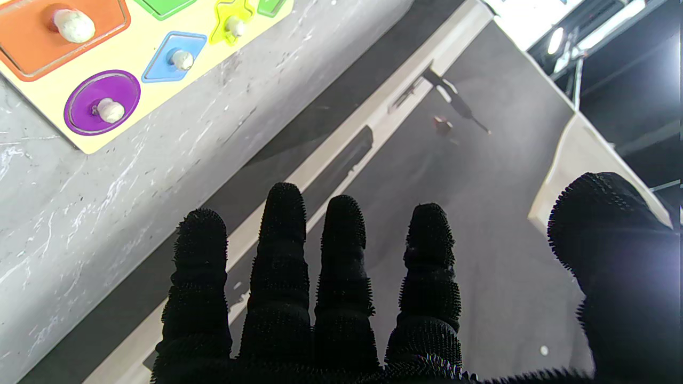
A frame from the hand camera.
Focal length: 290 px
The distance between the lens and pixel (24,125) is 6 in.
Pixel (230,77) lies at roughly 12 in from the camera.
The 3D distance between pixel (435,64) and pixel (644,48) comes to 152 in.
